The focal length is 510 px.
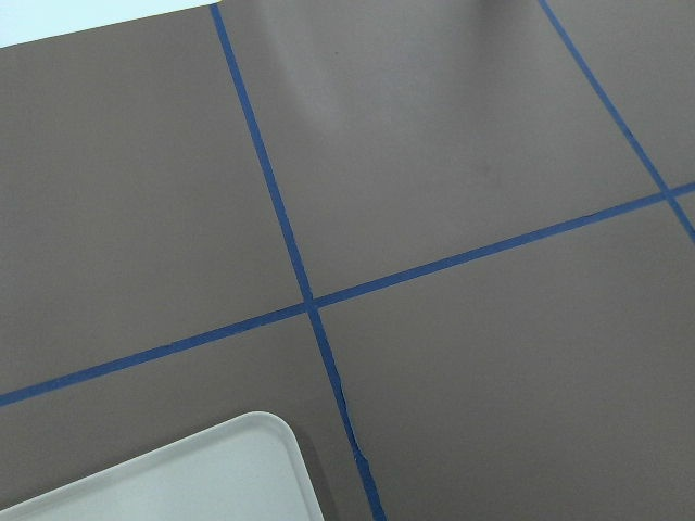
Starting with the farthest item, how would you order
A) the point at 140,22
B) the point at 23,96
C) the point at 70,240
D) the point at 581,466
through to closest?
the point at 140,22 → the point at 23,96 → the point at 70,240 → the point at 581,466

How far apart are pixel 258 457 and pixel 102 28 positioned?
1.673ft

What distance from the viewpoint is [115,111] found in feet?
1.79

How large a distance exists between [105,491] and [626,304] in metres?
0.50

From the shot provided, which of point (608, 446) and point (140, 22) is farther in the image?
point (140, 22)

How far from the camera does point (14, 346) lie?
44.9 centimetres

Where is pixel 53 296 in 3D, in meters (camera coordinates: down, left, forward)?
(0.031, 0.273, 0.467)

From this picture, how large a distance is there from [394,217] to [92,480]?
1.165 ft

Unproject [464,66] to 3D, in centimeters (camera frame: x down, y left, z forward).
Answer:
(-23.1, -13.6, 59.2)

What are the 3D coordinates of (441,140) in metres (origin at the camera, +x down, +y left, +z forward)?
(-0.134, -0.102, 0.552)

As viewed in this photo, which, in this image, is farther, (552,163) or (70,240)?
(552,163)

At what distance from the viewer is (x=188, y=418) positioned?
1.422 feet

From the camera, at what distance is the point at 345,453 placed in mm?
430

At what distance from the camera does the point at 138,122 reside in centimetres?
54.1

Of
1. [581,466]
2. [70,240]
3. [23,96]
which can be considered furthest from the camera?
[23,96]

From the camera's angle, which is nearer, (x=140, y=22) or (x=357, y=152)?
(x=357, y=152)

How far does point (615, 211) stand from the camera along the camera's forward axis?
1.742 ft

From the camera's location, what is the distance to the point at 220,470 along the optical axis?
0.42 metres

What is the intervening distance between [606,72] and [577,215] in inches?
8.06

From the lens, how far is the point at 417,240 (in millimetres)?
507

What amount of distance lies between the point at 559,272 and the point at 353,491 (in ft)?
0.94

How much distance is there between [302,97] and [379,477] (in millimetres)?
399

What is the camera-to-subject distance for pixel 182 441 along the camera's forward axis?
1.376 ft
